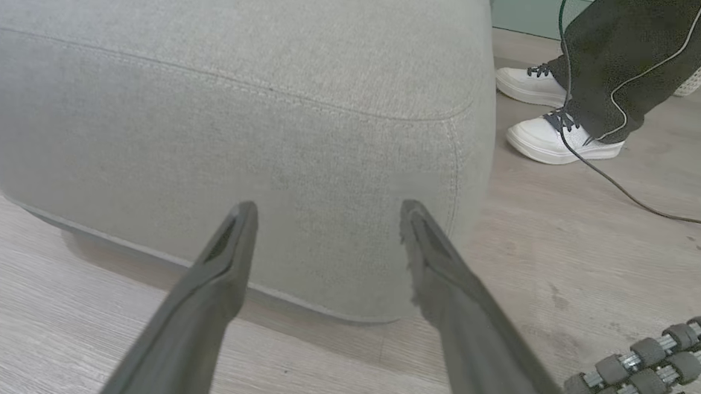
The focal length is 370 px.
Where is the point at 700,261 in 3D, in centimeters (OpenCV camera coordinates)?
(62.5, 11.7, 65.2)

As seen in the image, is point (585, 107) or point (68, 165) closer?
point (68, 165)

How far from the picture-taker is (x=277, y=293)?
1.244 feet

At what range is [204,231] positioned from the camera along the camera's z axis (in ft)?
1.109

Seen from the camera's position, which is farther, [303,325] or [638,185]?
[638,185]

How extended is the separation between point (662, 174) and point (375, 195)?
0.891m

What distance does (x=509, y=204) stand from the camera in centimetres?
70.3

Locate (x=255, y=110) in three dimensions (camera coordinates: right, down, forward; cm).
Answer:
(-6.8, -6.2, 25.4)

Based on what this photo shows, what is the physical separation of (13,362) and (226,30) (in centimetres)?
46.1

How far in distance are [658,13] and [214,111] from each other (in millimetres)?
740

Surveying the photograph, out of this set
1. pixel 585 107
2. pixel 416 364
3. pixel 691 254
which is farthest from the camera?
pixel 585 107

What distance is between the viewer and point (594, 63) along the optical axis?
2.410ft

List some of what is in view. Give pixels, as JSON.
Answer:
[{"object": "black cable", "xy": [669, 213]}]

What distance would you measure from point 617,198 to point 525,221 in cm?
24.4

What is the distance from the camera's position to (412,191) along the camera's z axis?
27.2cm

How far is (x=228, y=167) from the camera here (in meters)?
0.278

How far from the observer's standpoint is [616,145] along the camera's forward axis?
0.815m

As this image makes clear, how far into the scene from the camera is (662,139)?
0.943 m
